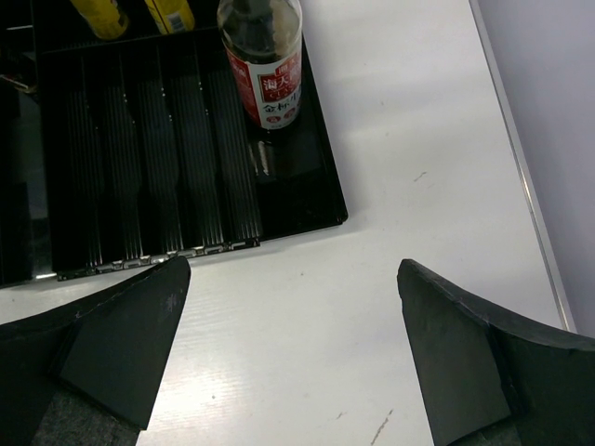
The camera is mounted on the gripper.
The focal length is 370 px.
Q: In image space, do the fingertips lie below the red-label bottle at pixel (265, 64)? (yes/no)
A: Yes.
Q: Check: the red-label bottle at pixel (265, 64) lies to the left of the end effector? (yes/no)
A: yes
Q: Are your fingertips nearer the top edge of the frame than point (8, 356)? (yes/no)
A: Yes.
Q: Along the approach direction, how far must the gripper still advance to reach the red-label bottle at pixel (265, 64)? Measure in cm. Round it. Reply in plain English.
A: The forward distance from the fingertips along the gripper's axis to the red-label bottle at pixel (265, 64) is 20cm.
